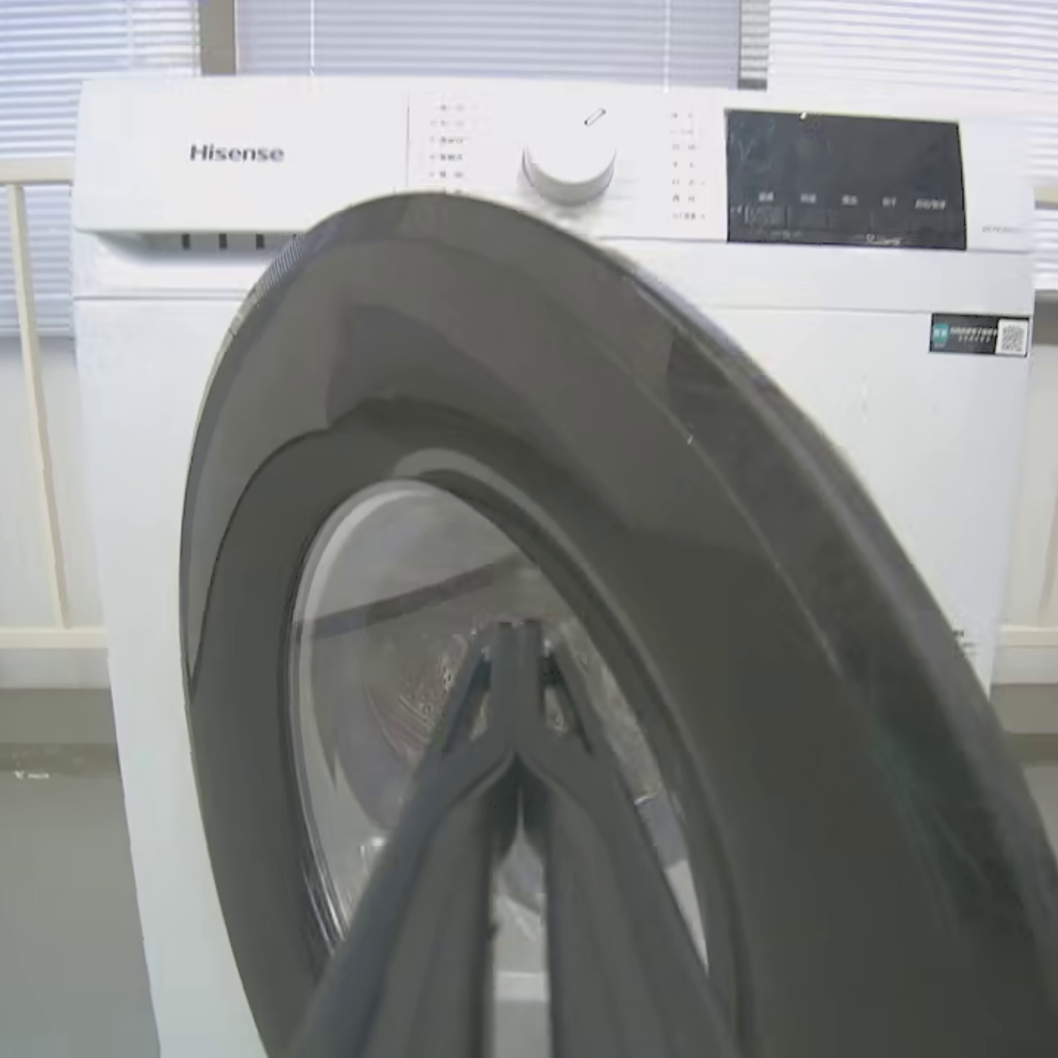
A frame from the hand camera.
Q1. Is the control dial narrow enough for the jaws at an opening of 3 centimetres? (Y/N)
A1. N.

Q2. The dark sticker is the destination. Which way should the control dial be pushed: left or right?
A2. right

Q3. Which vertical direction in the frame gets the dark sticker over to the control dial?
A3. up

